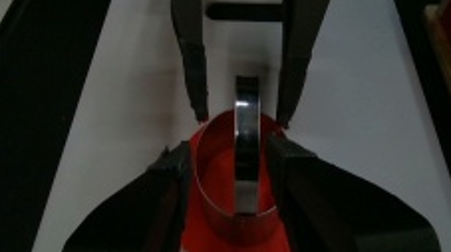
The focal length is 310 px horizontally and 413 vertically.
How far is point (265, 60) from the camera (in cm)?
27.3
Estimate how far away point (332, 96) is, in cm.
25.2
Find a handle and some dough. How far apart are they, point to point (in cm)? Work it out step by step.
Handle: pixel (243, 129), depth ≈ 15.6 cm
Dough: pixel (235, 251), depth ≈ 19.3 cm
Offset in the image plane ≈ 5.8 cm
Depth offset = 19.3 − 15.6 = 3.7 cm
Distance = √(offset in the image plane² + depth offset²) = √(5.8² + 3.7²) = 6.9 cm
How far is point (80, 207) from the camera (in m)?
0.215
